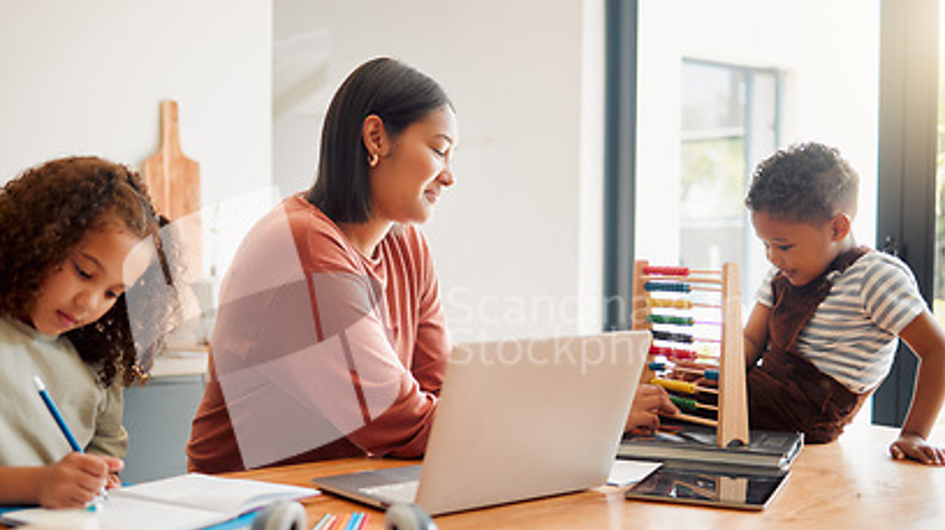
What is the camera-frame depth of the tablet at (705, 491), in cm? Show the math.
Edges: (629, 486), (776, 493)
Actual span across the view ≈ 20.5 cm
Span in the image = √((776 - 629)² + (493 - 486)²) = 147 px
Focal length ≈ 1010 px
Depth = focal length × actual span / span in the image = 1010 × 20.5 / 147 = 140.9 cm
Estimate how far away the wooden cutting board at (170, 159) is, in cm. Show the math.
Edges: (160, 102), (197, 212)
Actual span across the view ≈ 37.0 cm
Span in the image = √((197 - 160)² + (212 - 102)²) = 116 px
Depth = focal length × actual span / span in the image = 1010 × 37.0 / 116 = 322.2 cm
